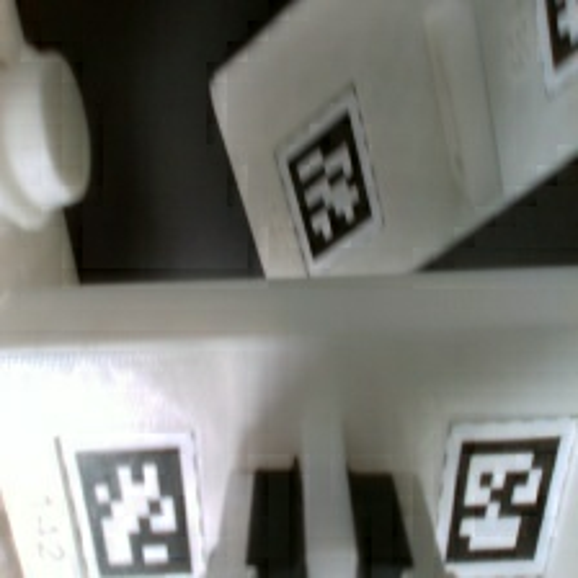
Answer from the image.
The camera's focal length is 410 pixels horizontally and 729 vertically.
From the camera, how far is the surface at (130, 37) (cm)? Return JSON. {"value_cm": 12.7}
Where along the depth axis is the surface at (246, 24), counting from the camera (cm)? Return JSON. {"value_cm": 12.5}
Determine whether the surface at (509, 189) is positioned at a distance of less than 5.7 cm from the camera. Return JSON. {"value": false}
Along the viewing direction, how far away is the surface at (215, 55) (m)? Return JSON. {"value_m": 0.127}
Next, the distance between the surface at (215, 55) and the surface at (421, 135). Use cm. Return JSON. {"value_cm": 6.4}
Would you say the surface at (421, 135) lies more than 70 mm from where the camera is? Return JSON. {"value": true}
